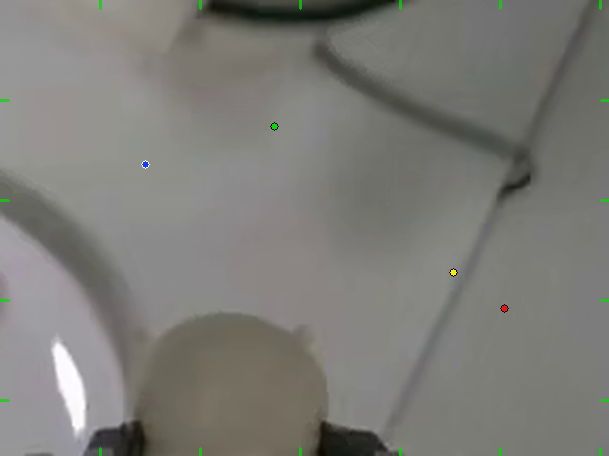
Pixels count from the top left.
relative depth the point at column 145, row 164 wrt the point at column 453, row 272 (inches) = -4.1
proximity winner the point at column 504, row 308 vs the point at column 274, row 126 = point at column 274, row 126
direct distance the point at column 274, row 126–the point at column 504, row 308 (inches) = 9.8
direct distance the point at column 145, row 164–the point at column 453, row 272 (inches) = 10.4
